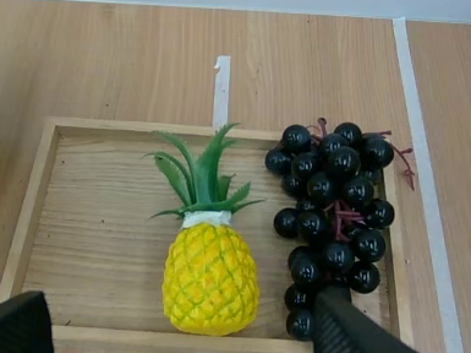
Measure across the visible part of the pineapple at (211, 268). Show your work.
Physical span ≈ 11.0 cm
Endpoints: (203, 152), (217, 335)
Apparent span = √((217 − 203)² + (335 − 152)²) = 184 px
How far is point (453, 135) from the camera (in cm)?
39.2
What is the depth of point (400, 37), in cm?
43.9
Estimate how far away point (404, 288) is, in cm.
30.7
